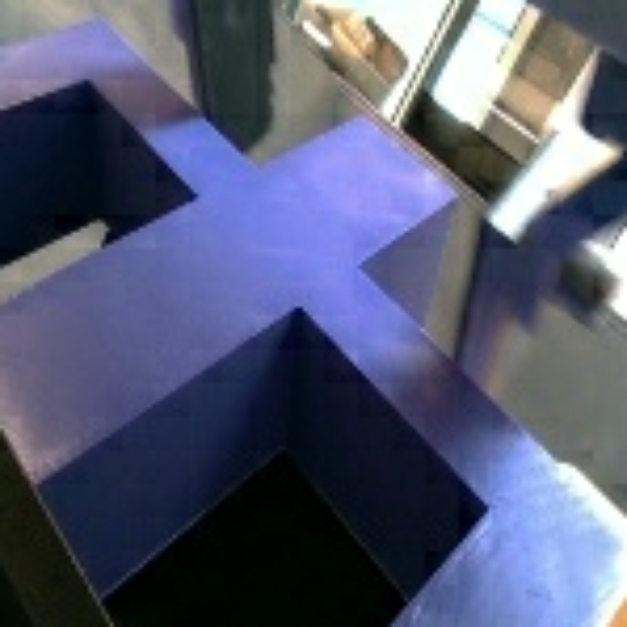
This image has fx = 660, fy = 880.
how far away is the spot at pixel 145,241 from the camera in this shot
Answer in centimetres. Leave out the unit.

16.9

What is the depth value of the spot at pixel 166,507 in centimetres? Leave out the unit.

13.4

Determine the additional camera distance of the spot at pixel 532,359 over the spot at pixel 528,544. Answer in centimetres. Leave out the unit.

41.8

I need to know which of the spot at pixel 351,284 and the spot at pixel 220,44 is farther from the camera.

spot at pixel 220,44

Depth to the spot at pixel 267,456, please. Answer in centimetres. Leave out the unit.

18.2

